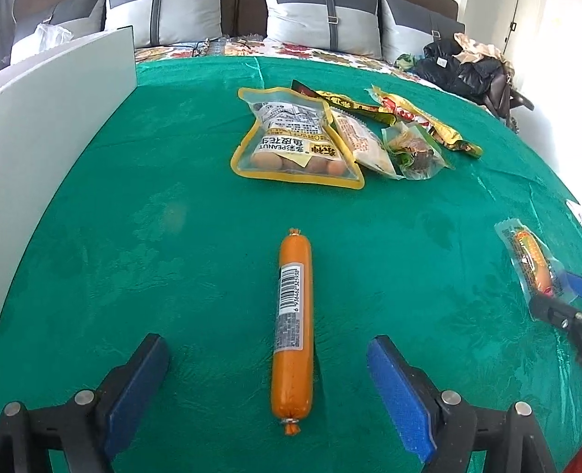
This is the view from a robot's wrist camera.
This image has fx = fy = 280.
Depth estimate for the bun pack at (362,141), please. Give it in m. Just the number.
0.223
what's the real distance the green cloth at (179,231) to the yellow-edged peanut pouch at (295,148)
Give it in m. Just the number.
0.100
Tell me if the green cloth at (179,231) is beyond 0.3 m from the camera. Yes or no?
No
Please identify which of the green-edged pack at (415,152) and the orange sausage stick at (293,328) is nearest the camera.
orange sausage stick
